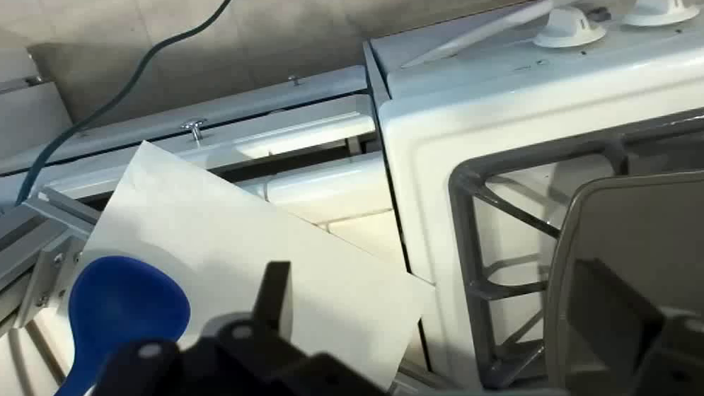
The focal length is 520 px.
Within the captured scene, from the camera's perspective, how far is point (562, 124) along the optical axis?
420 millimetres

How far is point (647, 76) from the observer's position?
40.4 cm

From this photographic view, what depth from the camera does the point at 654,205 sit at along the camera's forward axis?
401 mm

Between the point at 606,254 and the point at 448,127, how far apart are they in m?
0.162

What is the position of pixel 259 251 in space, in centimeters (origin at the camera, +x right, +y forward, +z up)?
(-7.7, 42.9, -4.5)

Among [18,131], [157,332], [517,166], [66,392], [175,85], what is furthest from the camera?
[175,85]

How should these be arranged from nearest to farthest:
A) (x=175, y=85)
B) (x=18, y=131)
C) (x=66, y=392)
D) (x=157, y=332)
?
(x=66, y=392)
(x=157, y=332)
(x=18, y=131)
(x=175, y=85)

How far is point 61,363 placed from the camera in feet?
1.638

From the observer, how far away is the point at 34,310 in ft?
1.303

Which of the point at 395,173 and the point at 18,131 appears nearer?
the point at 395,173

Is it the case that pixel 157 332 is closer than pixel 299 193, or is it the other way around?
pixel 157 332

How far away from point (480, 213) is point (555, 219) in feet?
0.196

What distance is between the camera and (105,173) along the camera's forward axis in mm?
491

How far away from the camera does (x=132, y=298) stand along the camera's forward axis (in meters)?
0.390

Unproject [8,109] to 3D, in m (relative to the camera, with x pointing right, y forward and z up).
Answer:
(-0.755, 1.127, 0.195)

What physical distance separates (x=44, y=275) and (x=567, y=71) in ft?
1.432

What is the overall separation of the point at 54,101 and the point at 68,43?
0.488 ft

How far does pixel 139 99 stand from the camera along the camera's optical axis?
1336mm

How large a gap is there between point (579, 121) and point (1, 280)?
43.0 cm

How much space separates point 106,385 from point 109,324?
12.77 inches

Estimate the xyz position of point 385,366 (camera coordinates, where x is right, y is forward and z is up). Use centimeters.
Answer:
(2.9, 45.0, -14.8)

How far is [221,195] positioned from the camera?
425mm
